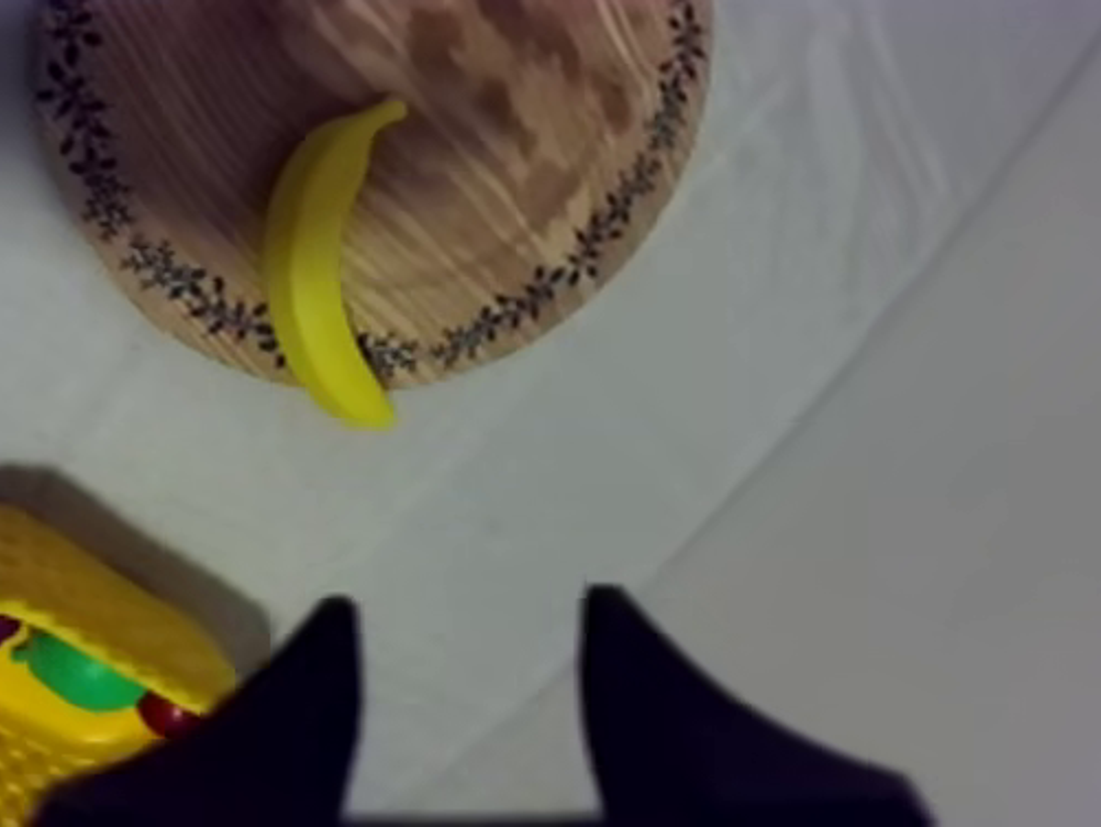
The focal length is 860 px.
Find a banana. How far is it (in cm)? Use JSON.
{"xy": [319, 181], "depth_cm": 31.6}
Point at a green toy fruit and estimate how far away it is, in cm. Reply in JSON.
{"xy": [73, 674], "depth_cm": 35.5}
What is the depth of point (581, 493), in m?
0.502
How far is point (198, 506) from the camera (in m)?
0.400
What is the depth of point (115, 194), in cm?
30.2
